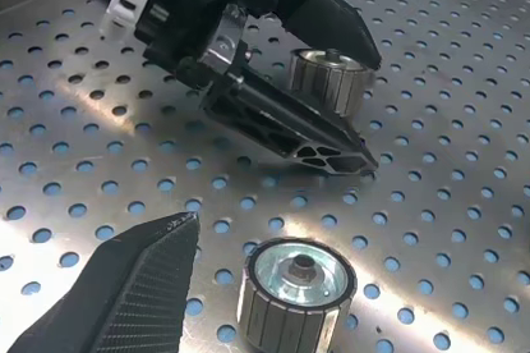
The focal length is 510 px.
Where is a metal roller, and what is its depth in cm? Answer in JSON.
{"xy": [298, 289], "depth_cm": 15.9}
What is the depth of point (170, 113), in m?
0.243
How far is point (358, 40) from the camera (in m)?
0.257
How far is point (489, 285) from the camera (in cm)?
21.1
